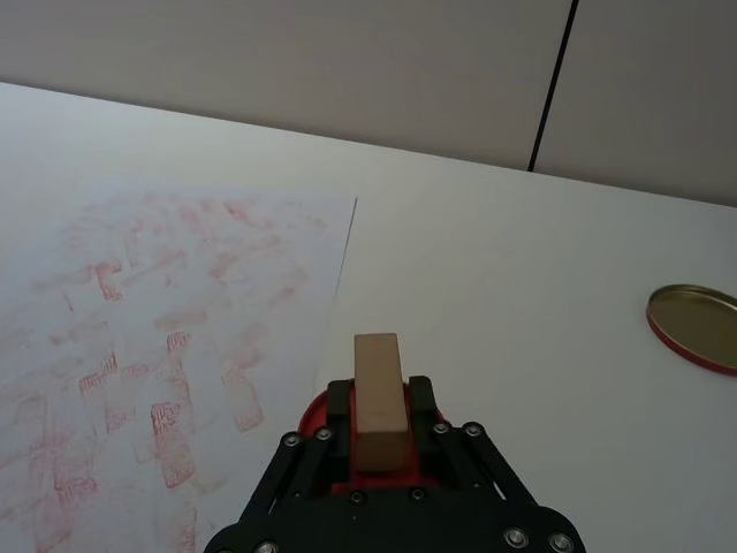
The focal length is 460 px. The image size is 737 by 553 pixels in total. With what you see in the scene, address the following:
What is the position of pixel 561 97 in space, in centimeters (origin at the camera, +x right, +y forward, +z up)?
(14.9, 34.6, 13.8)

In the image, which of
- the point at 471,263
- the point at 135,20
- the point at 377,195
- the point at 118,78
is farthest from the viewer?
the point at 118,78

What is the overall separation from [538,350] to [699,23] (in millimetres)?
244

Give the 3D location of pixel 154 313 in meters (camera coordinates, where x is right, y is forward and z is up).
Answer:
(-0.118, 0.251, -0.021)

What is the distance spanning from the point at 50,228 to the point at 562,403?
33.6 cm

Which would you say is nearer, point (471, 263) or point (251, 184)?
point (471, 263)

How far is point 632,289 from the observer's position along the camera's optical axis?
0.909ft

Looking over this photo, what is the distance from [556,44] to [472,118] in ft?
0.26

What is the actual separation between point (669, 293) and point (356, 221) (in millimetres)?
201

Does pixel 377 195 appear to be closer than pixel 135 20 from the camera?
Yes

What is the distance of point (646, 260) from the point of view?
0.977 ft

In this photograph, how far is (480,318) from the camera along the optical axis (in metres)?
0.26

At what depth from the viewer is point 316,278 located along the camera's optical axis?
0.28m

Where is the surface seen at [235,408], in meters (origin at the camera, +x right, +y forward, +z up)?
(-0.060, 0.208, -0.061)

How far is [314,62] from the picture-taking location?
0.39 meters

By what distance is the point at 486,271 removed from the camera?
28.8 cm

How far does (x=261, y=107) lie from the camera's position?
0.44m

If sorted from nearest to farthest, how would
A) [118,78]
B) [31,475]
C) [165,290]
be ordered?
[31,475], [165,290], [118,78]

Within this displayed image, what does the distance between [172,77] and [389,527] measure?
47.3 centimetres

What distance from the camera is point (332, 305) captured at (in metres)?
0.26

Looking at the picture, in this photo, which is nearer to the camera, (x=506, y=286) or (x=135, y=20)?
(x=506, y=286)

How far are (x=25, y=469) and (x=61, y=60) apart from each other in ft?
1.52

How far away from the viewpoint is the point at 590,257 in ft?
0.98
